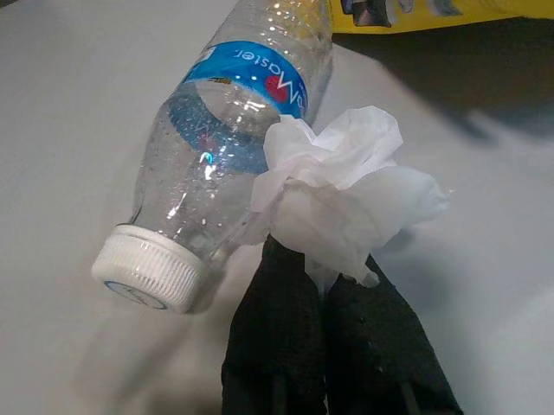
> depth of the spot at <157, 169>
about 12.1 cm
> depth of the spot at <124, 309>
about 13.2 cm
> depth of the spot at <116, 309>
about 13.3 cm
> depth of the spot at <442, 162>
about 13.0 cm
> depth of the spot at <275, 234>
about 8.7 cm
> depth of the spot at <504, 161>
about 12.6 cm
